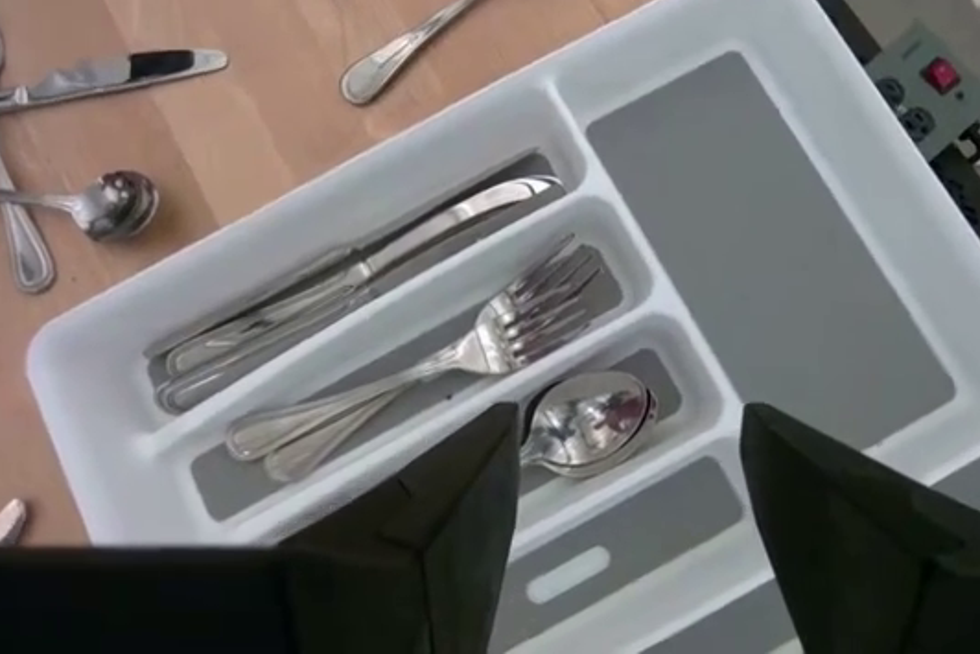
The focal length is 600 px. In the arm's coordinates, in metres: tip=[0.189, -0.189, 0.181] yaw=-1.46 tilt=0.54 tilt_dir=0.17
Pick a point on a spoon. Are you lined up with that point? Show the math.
Spoon: pixel (588, 419)
Going straight down, the gripper lands at: (613, 432)
Gap right in the image ~ -0.011 m
Gap up in the image ~ 0.005 m
Image right, in the arm's axes = (cos(yaw), sin(yaw)) = (cos(-1.46), sin(-1.46)) = (0.111, -0.994)
Image up, in the arm's axes = (-sin(yaw), cos(yaw)) = (0.994, 0.111)
Move = gap right * image right + gap up * image up = -0.011 * (0.111, -0.994) + 0.005 * (0.994, 0.111) = (0.004, 0.011) m
New position = tip + move = (0.189, -0.189) + (0.004, 0.011) = (0.193, -0.178) m
Distance to move = sqrt(0.004**2 + 0.011**2) = 0.012 m
Lined up (within 0.02 m)? 0.012 < 0.02, so yes
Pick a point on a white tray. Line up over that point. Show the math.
White tray: pixel (758, 231)
Going straight down, the gripper lands at: (613, 432)
Gap right in the image ~ 0.075 m
Gap up in the image ~ 0.100 m
Image right, in the arm's axes = (cos(yaw), sin(yaw)) = (cos(-1.46), sin(-1.46)) = (0.111, -0.994)
Image up, in the arm's axes = (-sin(yaw), cos(yaw)) = (0.994, 0.111)
Move = gap right * image right + gap up * image up = 0.075 * (0.111, -0.994) + 0.100 * (0.994, 0.111) = (0.108, -0.063) m
New position = tip + move = (0.189, -0.189) + (0.108, -0.063) = (0.297, -0.252) m
Distance to move = sqrt(0.108**2 + (-0.063)**2) = 0.125 m
Lined up before the move (within 0.02 m)? 0.125 >= 0.02, so no
